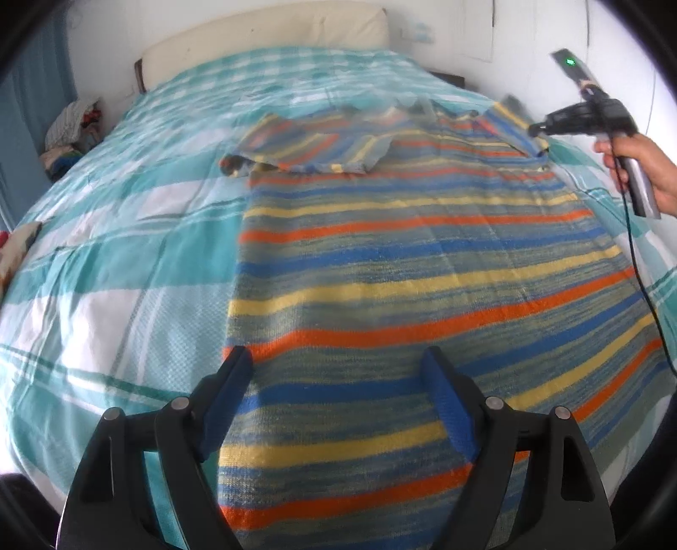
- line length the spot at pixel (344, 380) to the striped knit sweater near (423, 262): 87 mm.
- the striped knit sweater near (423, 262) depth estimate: 156 mm.
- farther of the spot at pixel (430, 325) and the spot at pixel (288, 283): The spot at pixel (288, 283).
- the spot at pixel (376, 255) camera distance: 162 mm.
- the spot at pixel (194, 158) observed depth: 309 mm.
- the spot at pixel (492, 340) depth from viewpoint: 119 mm.
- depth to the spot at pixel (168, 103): 951 mm.
